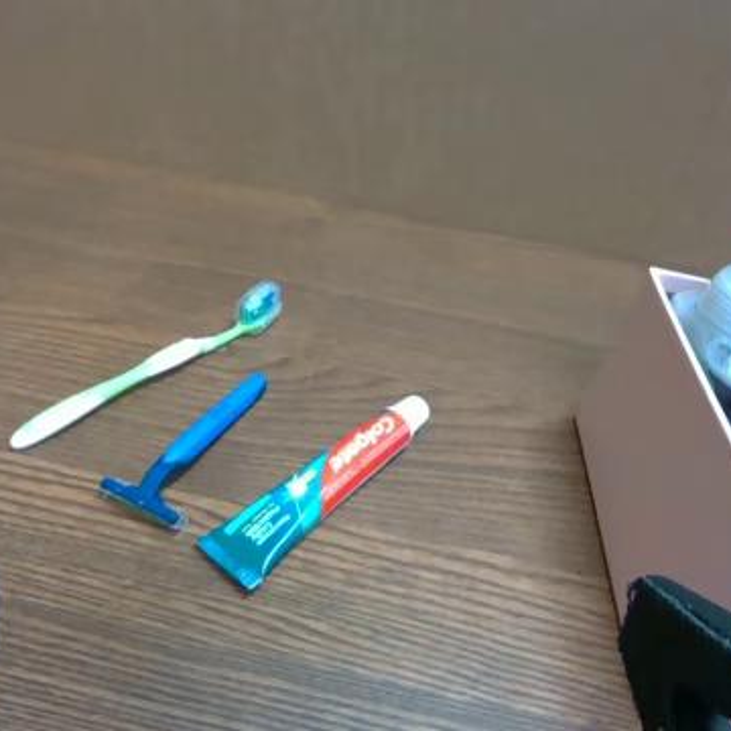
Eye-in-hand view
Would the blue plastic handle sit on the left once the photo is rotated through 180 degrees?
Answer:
no
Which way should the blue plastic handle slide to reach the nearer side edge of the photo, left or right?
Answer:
left
